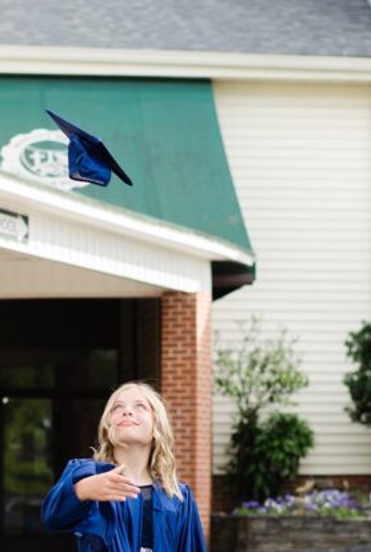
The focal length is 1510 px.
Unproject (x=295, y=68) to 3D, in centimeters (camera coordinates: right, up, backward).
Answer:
(150, 283, -2099)

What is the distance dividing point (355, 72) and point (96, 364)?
19.0 ft

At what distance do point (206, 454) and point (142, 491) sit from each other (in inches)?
502

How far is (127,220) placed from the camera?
15.7m

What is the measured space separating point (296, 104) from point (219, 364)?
3.89 meters

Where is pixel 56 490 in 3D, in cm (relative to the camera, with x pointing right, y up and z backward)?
(-41, -68, -474)

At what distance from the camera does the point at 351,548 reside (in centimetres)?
1747

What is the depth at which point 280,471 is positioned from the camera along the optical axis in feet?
64.4

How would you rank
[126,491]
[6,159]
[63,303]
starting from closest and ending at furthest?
[126,491] < [6,159] < [63,303]

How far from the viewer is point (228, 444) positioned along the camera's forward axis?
2039 cm

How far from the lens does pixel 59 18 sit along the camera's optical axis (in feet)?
69.0

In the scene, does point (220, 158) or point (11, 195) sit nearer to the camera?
point (11, 195)

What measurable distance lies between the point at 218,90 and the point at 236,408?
443 cm

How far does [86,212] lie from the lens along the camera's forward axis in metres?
15.2

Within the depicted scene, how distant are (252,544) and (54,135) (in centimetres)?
572

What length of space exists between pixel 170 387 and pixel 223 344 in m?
3.45

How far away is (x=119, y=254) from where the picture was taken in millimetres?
16003

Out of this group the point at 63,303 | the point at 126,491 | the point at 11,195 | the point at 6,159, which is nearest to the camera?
the point at 126,491

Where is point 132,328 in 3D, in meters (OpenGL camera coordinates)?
(-0.78, -0.78, -22.40)

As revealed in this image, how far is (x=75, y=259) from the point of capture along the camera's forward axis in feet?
50.5

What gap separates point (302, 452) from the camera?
19808mm

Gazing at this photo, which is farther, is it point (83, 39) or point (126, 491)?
point (83, 39)

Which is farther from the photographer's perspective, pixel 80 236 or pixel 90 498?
pixel 80 236
